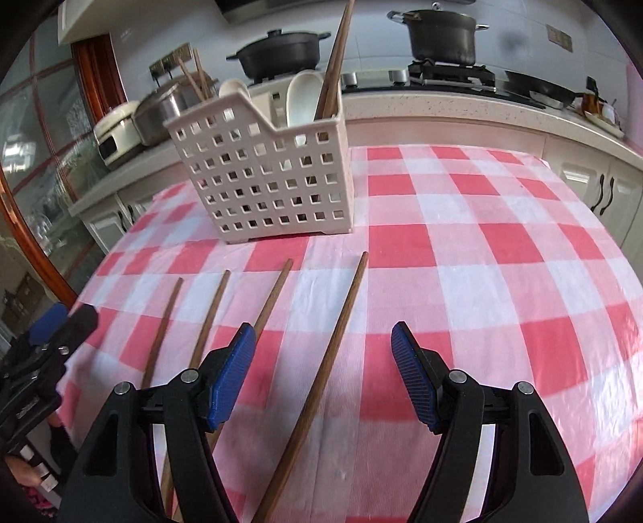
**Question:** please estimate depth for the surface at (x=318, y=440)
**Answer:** ~4.4 in

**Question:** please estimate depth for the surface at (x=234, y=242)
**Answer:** ~10.2 in

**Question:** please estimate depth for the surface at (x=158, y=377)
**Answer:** ~6.0 in

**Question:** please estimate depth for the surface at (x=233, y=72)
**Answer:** ~29.4 in

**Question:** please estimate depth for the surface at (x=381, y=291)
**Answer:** ~7.0 in

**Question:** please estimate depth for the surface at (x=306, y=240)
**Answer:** ~9.4 in

